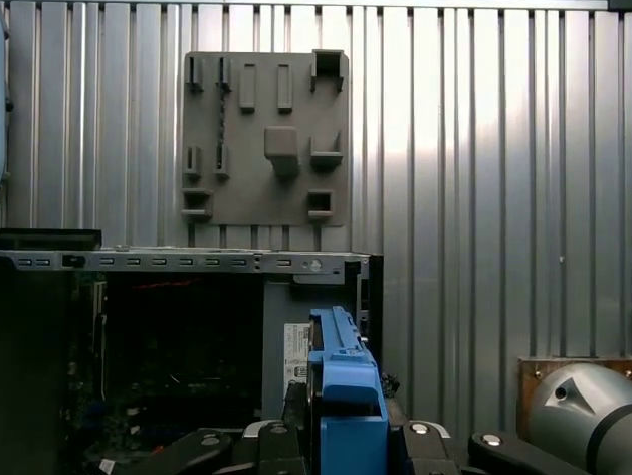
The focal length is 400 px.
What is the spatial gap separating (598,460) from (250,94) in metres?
0.557

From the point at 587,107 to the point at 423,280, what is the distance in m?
0.314

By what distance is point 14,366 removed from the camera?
39.9cm

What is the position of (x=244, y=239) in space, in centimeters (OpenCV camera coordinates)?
(-9.0, 0.2, 50.2)

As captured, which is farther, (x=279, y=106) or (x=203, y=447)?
(x=279, y=106)

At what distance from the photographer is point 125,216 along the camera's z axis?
50.1 centimetres

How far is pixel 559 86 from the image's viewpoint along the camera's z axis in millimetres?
515

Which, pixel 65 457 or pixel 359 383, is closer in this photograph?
pixel 359 383

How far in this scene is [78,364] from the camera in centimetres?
47.7

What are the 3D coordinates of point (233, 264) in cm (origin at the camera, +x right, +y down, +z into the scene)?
(-6.9, 2.2, 33.1)

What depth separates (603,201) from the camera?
0.511m

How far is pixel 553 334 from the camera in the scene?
0.505 metres

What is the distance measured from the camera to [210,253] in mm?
331

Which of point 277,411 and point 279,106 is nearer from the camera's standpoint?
point 277,411

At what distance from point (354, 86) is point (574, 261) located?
0.363 meters

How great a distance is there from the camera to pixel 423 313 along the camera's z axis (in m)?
0.503

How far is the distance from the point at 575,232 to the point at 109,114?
0.619 metres

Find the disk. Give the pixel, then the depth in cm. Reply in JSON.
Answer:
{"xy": [347, 392], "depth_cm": 12.2}
